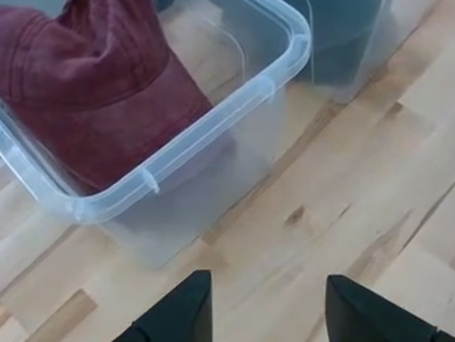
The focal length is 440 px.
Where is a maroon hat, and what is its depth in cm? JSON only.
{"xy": [83, 70], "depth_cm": 30.3}
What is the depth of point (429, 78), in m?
0.427
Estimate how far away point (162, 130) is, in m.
0.337
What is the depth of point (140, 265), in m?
0.371
